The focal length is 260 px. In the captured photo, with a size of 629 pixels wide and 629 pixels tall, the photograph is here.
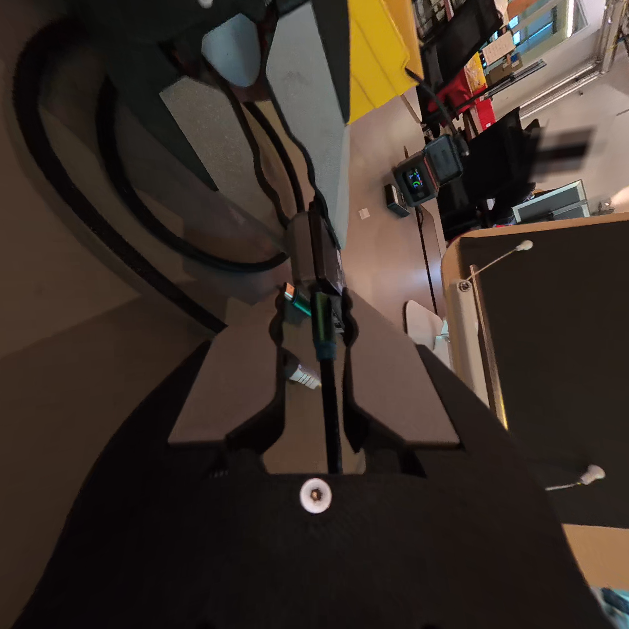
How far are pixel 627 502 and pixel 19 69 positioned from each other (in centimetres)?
49.4

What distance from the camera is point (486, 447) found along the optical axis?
6.2 centimetres

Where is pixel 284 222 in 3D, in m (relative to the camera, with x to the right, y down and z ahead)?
(-0.016, -0.049, 0.142)

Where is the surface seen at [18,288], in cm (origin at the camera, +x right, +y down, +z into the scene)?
(-11.8, -1.1, 10.5)

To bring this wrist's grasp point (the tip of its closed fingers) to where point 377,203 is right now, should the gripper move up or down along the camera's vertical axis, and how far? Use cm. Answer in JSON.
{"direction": "up", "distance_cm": 14.8}

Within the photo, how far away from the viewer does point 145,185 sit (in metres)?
0.149

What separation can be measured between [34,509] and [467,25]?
285.5 centimetres

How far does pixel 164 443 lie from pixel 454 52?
2.788 m

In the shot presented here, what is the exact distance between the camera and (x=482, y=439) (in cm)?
6.4

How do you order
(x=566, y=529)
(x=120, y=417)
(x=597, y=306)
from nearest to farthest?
1. (x=120, y=417)
2. (x=566, y=529)
3. (x=597, y=306)

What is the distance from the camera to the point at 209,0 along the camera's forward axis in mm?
90

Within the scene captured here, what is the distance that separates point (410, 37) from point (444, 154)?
0.667 ft

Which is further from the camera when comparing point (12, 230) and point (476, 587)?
point (12, 230)

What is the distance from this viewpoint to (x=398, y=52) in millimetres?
249

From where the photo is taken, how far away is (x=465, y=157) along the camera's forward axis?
1.885m

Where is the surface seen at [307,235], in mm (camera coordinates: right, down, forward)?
(-3, -39, 130)

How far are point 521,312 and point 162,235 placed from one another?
33.3 cm

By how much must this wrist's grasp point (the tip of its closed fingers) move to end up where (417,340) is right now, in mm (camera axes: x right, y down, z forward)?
(155, 53, 241)

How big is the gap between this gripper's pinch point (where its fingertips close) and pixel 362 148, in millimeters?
329

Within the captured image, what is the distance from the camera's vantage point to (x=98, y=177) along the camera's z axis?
0.133 meters

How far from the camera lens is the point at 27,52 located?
4.65 inches

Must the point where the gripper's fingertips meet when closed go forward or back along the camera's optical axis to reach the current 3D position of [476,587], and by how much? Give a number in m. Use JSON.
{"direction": "back", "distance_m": 0.113}

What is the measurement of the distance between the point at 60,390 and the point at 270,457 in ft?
0.390

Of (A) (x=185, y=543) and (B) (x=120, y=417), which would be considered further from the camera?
(B) (x=120, y=417)

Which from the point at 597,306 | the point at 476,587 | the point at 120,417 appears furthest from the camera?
the point at 597,306

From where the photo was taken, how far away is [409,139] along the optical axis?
57.9 centimetres

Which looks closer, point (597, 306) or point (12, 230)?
point (12, 230)
